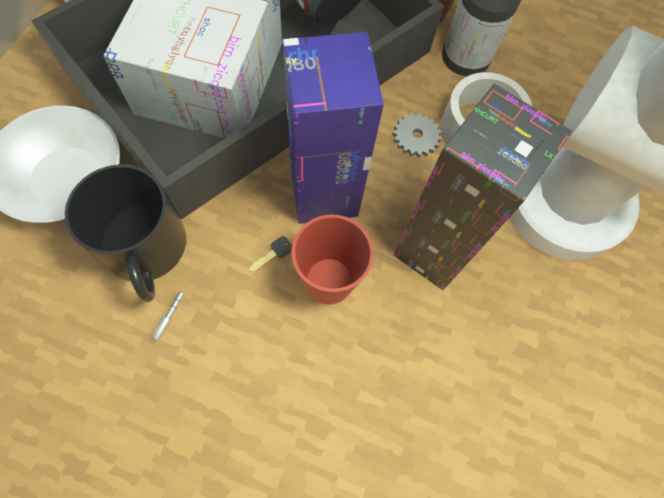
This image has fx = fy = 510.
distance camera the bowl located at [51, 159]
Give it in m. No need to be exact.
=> 0.58 m
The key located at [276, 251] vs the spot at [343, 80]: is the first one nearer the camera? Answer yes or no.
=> no
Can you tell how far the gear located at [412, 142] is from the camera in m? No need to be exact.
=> 0.61 m
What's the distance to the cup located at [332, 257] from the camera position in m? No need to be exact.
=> 0.55 m
